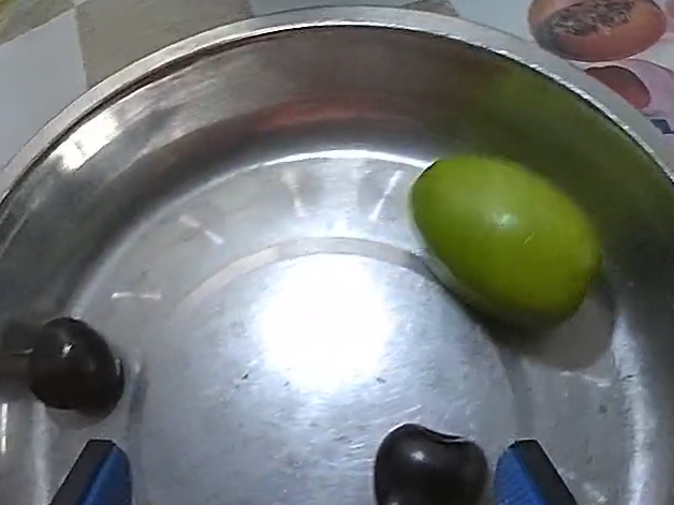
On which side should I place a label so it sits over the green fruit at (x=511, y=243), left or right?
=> right
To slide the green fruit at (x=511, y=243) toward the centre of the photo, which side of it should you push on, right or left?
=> right
